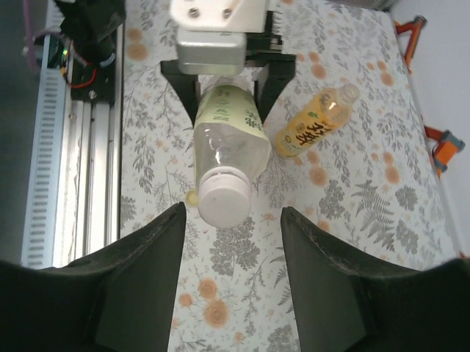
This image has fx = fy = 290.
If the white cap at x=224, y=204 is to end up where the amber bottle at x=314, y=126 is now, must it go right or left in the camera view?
right
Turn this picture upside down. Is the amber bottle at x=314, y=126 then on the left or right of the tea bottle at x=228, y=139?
left
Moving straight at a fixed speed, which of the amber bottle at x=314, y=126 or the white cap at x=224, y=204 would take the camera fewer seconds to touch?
the white cap
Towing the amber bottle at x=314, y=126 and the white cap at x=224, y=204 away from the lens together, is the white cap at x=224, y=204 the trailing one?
yes
